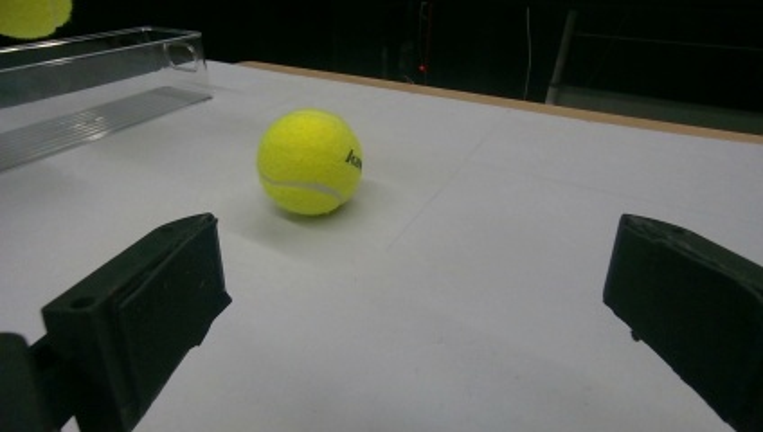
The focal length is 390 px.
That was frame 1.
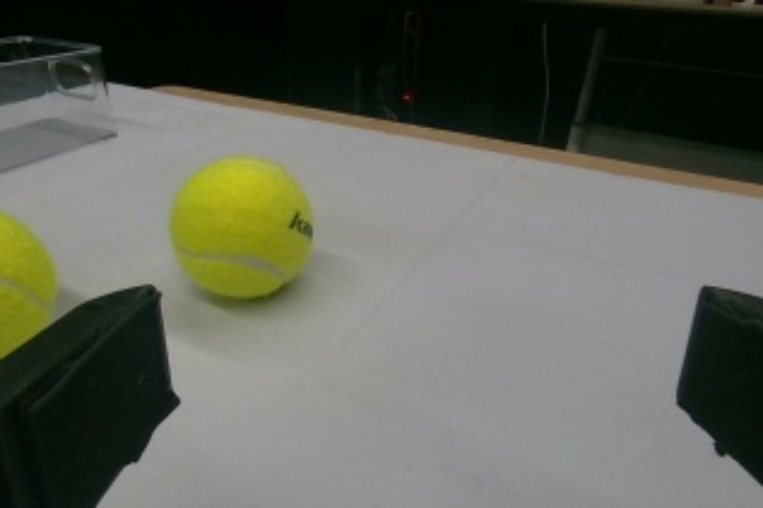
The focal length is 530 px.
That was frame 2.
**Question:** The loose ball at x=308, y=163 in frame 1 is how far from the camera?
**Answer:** 21.7 centimetres

